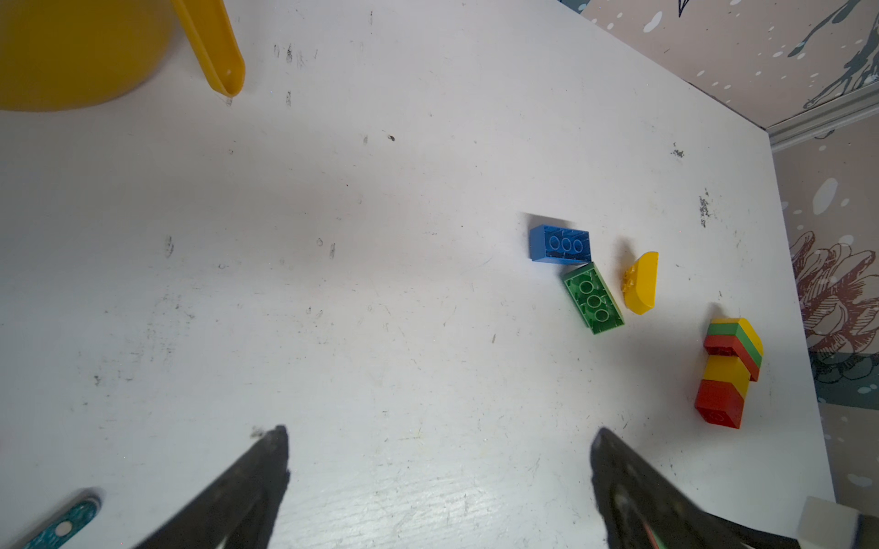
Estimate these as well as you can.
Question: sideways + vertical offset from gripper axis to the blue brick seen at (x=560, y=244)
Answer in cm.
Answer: The alignment correction needed for the blue brick seen at (x=560, y=244) in the gripper's frame is 12.3 centimeters to the right and 3.2 centimeters down.

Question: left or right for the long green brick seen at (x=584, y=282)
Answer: Right, that's it.

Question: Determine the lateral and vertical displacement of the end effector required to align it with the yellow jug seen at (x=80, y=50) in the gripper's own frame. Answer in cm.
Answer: Aligning the claw with the yellow jug seen at (x=80, y=50) in the tool frame takes 17.9 centimeters to the left and 11.0 centimeters up.

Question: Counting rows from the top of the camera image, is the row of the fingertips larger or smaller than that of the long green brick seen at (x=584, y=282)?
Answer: The row number is larger for the fingertips.

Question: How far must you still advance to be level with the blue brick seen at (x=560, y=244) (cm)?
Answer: I'd say 22.5 centimeters.

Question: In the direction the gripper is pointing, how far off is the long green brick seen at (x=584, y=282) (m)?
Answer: The long green brick seen at (x=584, y=282): 0.217 meters.

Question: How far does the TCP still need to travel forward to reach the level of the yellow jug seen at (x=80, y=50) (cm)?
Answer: Approximately 12.2 centimeters.

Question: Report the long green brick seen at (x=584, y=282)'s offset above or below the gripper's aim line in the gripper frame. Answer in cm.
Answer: The TCP, moving up or down in the tool frame to center on the long green brick seen at (x=584, y=282), needs to go 6.9 centimeters down.

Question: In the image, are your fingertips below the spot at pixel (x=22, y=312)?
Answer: Yes.

